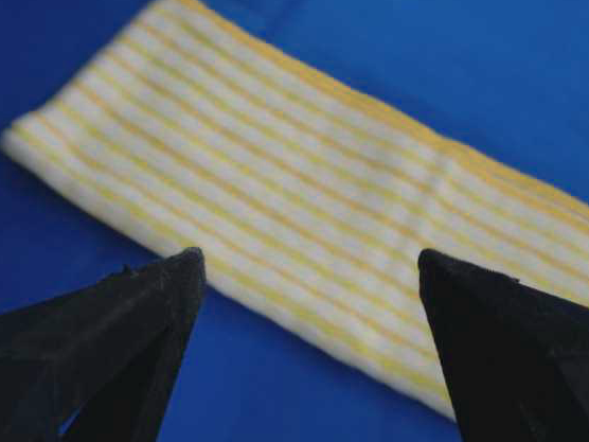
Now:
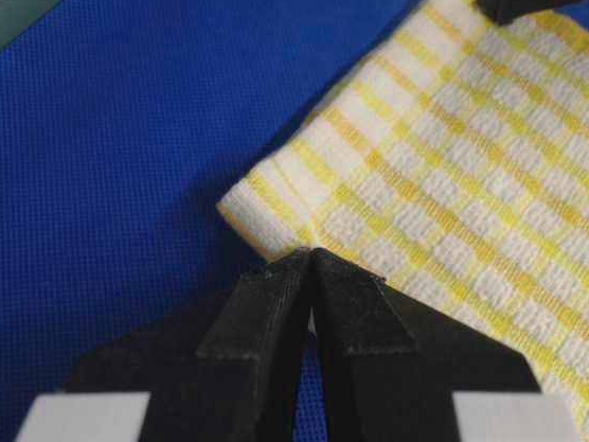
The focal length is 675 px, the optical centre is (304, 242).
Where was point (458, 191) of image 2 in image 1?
[163, 128]
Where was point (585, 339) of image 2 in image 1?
[236, 198]
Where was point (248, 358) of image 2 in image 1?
on the gripper
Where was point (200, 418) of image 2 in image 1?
on the gripper
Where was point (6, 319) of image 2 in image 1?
out of view
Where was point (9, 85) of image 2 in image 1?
out of view
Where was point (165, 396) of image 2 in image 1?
on the gripper
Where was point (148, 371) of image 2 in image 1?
on the gripper
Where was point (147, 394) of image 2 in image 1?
on the gripper
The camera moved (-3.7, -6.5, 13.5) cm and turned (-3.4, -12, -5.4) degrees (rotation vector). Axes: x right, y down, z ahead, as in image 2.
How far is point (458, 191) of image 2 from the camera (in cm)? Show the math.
In image 1: (163, 128)
Lens distortion: small
Without the rotation = (163, 128) rotated by (3.4, 12, 5.4) degrees = (318, 83)
Parallax in x = 318 - 458 = -140 px
Pixels from centre = 318 - 304 = 14 px
Depth = (focal length · move right - pixels from centre · move ahead) / parallax = (675 · (-3.7) - 14 · 13.5) / (-140) = (-2497.5 - 189) / (-140) = -2686.5 / (-140) = 19.2 cm
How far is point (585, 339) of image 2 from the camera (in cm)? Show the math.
In image 1: (236, 198)
Lens distortion: small
Without the rotation = (236, 198) rotated by (3.4, 12, 5.4) degrees = (384, 158)
Parallax in x = 384 - 585 = -201 px
Pixels from centre = 384 - 304 = 80 px
Depth = (focal length · move right - pixels from centre · move ahead) / parallax = (675 · (-3.7) - 80 · 13.5) / (-201) = (-2497.5 - 1080) / (-201) = -3577.5 / (-201) = 17.8 cm
